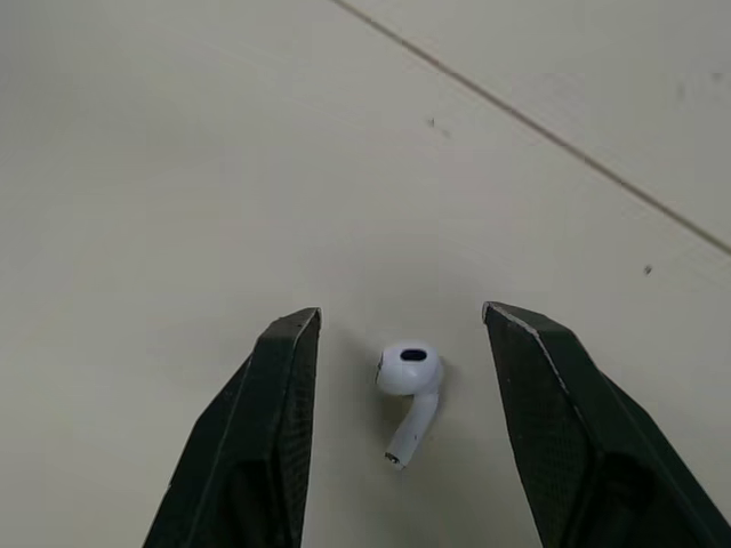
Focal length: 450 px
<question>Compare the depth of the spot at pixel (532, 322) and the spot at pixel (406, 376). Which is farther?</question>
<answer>spot at pixel (406, 376)</answer>
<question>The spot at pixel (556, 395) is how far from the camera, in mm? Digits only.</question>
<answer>66</answer>
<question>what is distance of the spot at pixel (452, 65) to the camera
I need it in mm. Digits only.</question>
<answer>169</answer>
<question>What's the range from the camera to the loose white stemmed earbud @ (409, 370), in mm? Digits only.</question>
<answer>104</answer>
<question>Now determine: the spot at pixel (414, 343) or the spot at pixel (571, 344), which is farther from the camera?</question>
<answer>spot at pixel (414, 343)</answer>
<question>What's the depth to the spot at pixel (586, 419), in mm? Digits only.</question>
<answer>61</answer>
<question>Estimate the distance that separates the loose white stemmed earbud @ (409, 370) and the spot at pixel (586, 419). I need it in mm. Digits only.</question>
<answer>48</answer>
